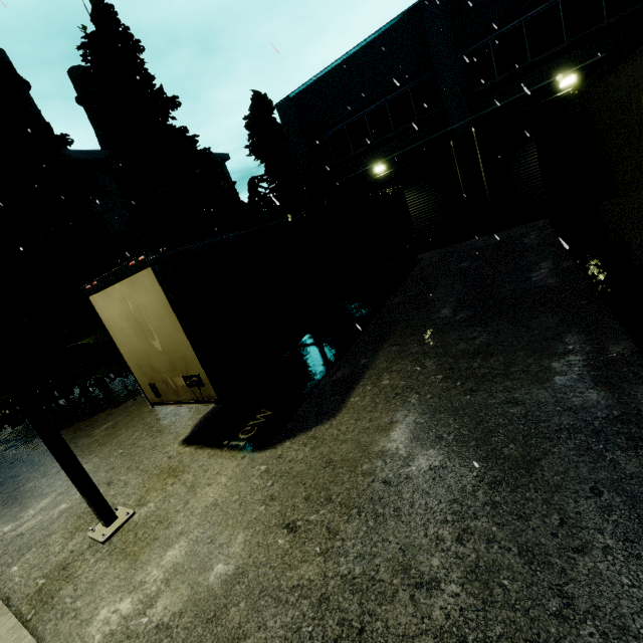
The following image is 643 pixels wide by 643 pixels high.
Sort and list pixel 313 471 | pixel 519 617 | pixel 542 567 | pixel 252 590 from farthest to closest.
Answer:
pixel 313 471 > pixel 252 590 > pixel 542 567 > pixel 519 617

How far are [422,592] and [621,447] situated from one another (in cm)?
245

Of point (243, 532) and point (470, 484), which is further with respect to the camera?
point (243, 532)

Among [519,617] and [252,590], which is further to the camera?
[252,590]

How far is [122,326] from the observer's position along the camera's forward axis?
221 inches

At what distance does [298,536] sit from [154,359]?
12.2 ft

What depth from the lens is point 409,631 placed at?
2.48 meters

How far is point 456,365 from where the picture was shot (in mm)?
5762

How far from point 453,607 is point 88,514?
238 inches

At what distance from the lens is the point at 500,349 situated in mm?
5723

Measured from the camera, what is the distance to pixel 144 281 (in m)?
4.80

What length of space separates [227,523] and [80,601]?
74.0 inches

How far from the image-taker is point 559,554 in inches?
102

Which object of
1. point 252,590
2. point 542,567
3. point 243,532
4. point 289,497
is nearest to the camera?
point 542,567

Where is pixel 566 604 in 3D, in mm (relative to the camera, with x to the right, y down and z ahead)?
(1749, 2022, 2299)

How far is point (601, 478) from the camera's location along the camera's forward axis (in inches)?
119

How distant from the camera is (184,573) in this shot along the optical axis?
12.3 feet

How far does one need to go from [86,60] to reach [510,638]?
62.4 feet

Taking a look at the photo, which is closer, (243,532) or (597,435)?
(597,435)

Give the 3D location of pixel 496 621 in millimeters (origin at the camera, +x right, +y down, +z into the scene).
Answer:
(1281, 2192, 2350)

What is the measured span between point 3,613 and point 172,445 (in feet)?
10.4

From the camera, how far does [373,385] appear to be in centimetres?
618

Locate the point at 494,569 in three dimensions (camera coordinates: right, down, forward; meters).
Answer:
(1.43, 2.05, 2.66)
